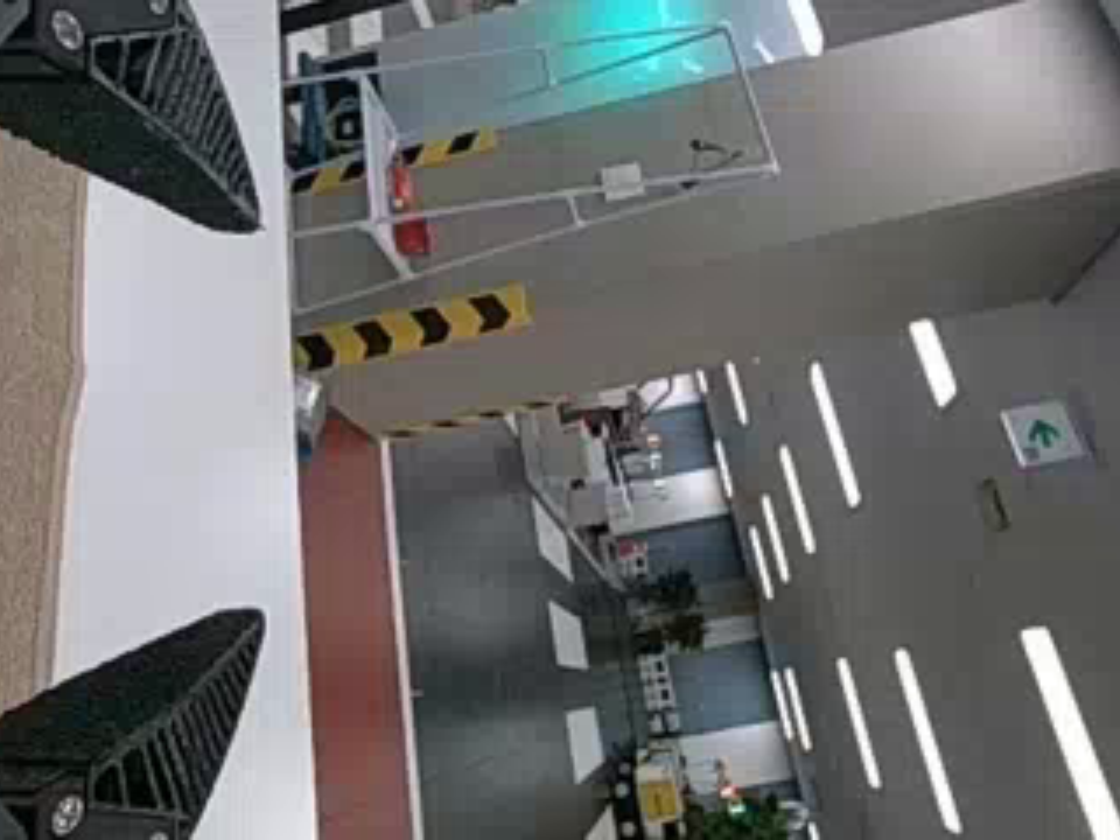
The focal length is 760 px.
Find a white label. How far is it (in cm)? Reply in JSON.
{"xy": [1048, 442], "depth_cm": 282.4}
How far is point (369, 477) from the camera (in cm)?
323.5
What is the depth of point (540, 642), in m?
6.04
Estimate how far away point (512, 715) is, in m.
4.70
